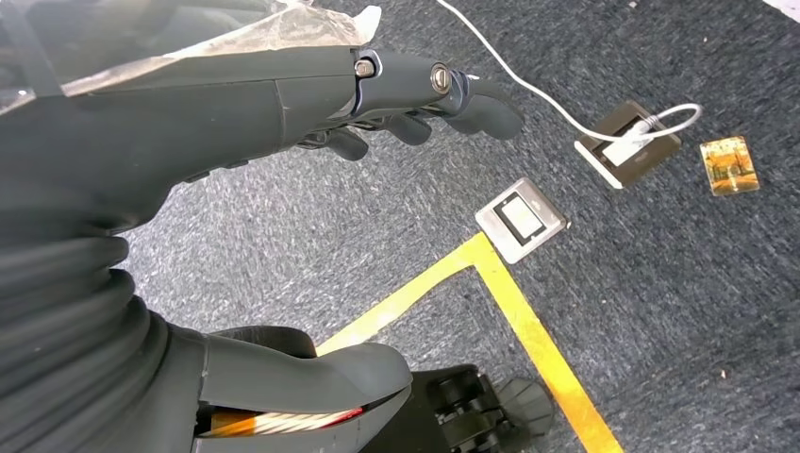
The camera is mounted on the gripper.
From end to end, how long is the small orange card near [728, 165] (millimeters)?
It comes to about 90 millimeters.
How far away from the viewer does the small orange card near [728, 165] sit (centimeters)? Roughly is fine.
It's 61 centimeters away.
